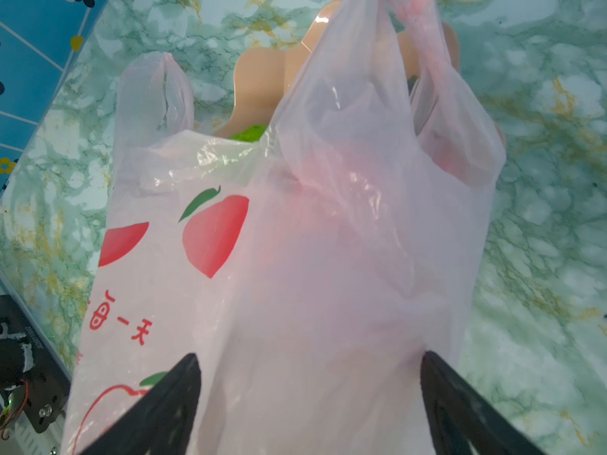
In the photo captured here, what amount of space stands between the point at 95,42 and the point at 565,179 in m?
0.647

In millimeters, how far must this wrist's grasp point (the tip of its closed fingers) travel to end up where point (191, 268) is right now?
100

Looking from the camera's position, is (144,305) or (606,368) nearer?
(144,305)

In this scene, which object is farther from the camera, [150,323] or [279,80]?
[279,80]

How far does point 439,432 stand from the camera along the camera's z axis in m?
0.080

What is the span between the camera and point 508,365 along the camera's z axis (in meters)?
0.217

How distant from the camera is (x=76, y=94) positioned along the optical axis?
41.6cm

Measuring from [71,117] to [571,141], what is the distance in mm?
647

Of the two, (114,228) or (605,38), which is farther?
(605,38)

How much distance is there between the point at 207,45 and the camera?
34.5 cm

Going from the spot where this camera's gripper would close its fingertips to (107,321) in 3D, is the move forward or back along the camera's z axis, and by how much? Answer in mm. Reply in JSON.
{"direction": "forward", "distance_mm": 75}

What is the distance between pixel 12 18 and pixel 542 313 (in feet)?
2.575

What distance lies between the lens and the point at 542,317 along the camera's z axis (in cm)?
21.2

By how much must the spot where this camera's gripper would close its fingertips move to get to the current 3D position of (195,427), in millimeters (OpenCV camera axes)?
(-52, 40, 27)

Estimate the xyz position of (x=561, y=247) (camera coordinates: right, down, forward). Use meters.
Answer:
(0.220, 0.016, 0.212)

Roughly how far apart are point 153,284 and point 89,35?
1.599 feet

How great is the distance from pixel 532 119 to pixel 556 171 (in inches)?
1.94

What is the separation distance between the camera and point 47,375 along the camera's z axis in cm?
36.5

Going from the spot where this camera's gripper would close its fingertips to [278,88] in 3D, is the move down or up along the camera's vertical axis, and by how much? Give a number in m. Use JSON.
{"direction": "up", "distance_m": 0.184}

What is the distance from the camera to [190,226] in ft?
0.553

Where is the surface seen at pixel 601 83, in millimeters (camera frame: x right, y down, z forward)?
(261, -119, 212)

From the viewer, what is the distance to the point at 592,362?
201 mm

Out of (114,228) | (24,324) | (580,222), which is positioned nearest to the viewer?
(114,228)

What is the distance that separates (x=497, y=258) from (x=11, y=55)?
745mm

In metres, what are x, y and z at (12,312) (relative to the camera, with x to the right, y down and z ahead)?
(-0.443, 0.120, 0.401)

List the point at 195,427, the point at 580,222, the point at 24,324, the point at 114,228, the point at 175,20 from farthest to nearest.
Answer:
the point at 24,324
the point at 175,20
the point at 580,222
the point at 114,228
the point at 195,427

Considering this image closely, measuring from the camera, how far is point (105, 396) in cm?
16.0
